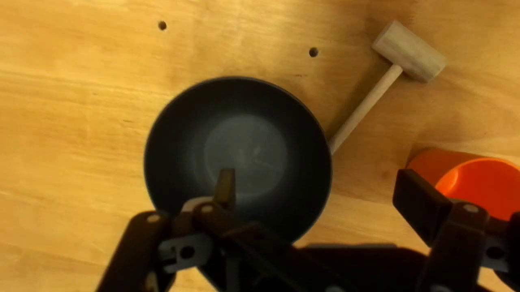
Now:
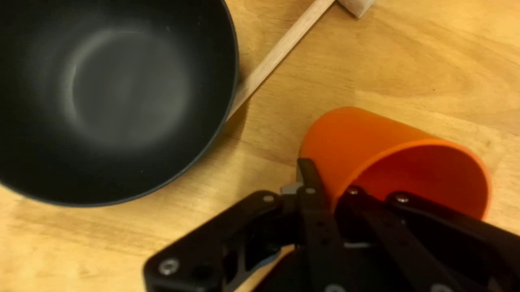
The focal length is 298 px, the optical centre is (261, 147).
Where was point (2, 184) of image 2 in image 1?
hidden
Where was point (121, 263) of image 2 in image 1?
hidden
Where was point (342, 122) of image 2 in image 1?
hidden
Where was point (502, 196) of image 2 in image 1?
out of view
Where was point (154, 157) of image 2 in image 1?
[270, 206]
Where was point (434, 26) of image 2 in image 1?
[491, 77]
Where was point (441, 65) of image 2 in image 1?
[494, 111]
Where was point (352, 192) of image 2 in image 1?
on the gripper
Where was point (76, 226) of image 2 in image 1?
hidden
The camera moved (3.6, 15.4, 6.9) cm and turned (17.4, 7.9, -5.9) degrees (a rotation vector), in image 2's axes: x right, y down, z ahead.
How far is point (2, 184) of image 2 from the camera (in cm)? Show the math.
In image 1: hidden, so can't triangulate
Depth ≈ 17.0 cm
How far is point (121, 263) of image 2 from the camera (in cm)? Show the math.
In image 1: hidden, so can't triangulate
Depth ≈ 23.6 cm
